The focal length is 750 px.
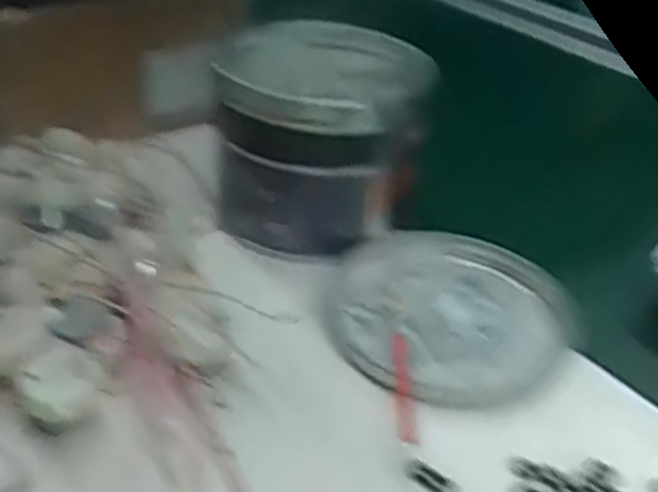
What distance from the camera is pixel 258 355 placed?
349 millimetres

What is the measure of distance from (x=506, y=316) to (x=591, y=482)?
4.15 inches

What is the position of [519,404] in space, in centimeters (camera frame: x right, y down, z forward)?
(9.2, 7.6, 36.2)

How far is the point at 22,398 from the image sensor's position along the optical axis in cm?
31.3

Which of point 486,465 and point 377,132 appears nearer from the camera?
point 486,465

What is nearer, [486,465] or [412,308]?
[486,465]

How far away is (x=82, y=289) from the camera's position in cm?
36.3

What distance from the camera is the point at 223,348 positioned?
349mm

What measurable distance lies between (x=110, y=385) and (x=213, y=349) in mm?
48

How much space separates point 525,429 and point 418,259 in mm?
122

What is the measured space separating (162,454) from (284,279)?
0.468 ft

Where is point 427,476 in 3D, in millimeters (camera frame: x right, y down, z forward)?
(42, 98, 318)

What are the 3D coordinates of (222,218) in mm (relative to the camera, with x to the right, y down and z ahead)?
(-64, -17, 450)

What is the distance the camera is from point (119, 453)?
12.34 inches

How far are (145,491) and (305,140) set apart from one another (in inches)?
7.94

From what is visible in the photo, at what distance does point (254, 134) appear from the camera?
16.01 inches

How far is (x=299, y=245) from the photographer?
441mm

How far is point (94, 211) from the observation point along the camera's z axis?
423mm

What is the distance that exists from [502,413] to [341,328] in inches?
3.67

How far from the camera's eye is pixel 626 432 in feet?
1.135

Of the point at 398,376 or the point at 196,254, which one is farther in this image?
the point at 196,254
